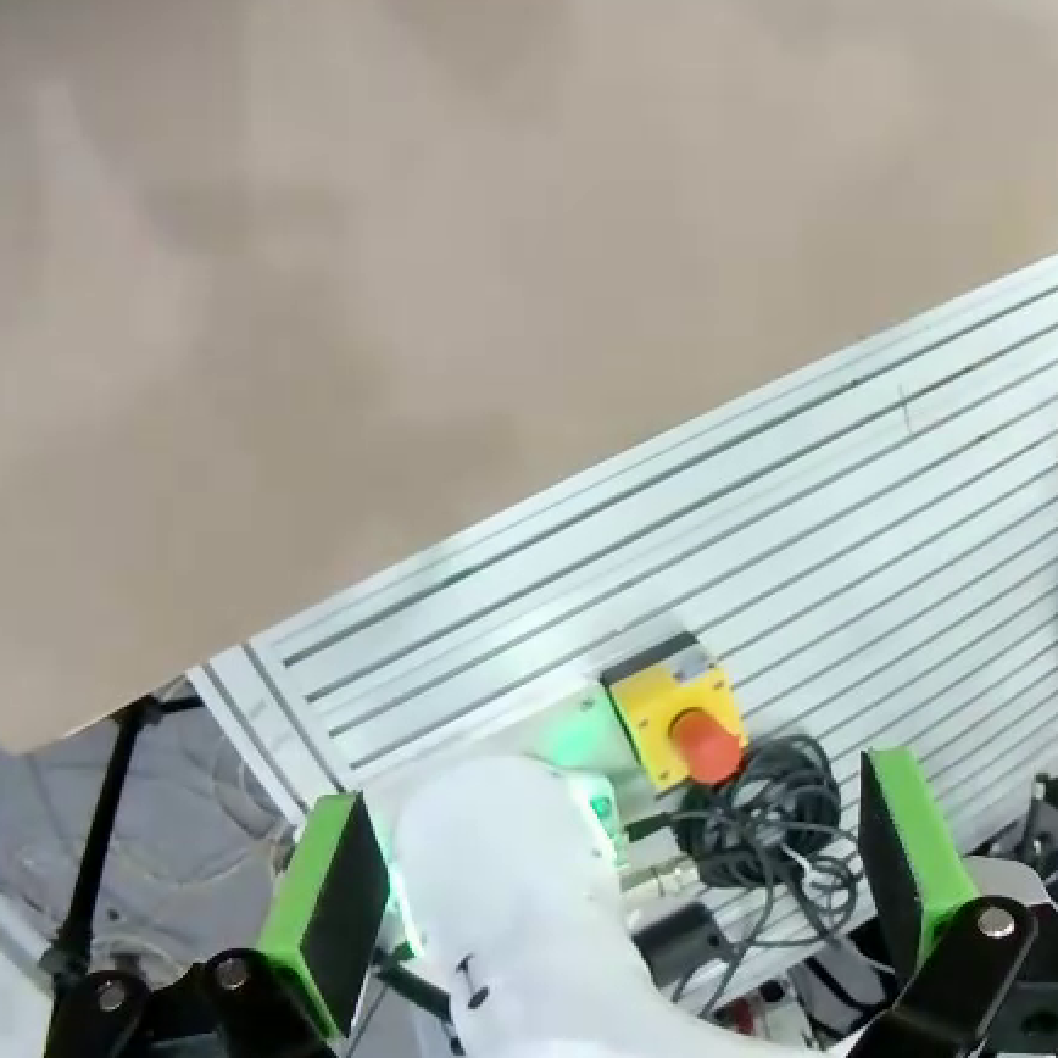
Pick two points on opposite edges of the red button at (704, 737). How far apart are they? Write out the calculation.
Physical size: about 5.0 cm
Opposite edges: (691, 710), (725, 778)
Apparent size = sqrt((725 - 691)^2 + (778 - 710)^2) = 76 px
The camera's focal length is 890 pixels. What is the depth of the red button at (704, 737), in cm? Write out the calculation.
Distance from the camera = focal length * physical size / apparent size = 890 * 5.0 / 76 = 58.6 cm
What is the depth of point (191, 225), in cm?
31.9
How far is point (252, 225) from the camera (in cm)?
32.8
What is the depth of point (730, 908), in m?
0.715
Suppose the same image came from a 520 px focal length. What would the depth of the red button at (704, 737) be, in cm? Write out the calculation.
Distance from the camera = focal length * physical size / apparent size = 520 * 5.0 / 76 = 34.2 cm
